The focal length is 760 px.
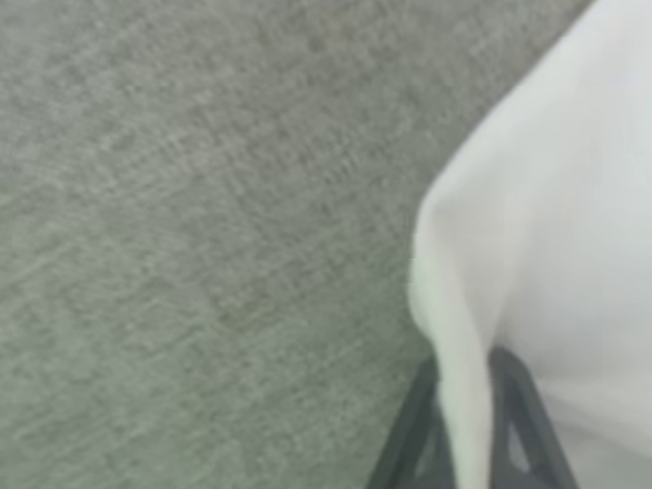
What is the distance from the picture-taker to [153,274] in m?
0.095

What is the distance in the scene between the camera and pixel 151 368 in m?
0.095

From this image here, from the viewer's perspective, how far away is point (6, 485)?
0.324ft

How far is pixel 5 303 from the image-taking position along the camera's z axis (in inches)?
3.88

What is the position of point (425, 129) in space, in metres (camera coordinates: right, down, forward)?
(0.012, -0.013, 0.090)

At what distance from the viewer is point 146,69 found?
0.095 meters

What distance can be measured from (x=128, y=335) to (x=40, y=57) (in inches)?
1.31

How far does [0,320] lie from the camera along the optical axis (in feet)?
0.323

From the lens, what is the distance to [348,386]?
9.1 centimetres

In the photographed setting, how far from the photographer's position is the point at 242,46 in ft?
0.306

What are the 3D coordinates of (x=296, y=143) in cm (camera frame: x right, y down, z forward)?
(-0.3, -1.1, 9.2)

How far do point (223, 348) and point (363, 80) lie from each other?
3.5 centimetres

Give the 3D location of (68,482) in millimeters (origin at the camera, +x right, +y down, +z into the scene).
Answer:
(-31, 29, 97)

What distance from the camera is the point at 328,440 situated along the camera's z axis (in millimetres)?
91
